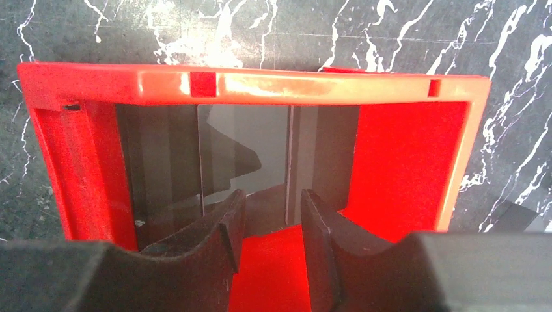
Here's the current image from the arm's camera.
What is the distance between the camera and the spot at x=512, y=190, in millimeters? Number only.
320

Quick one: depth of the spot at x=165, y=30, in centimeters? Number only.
13.6

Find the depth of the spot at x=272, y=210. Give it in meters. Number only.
0.194

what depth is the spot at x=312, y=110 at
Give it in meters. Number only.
0.182

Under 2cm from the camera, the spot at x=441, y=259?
no

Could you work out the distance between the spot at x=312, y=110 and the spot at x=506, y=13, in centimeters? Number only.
18.8

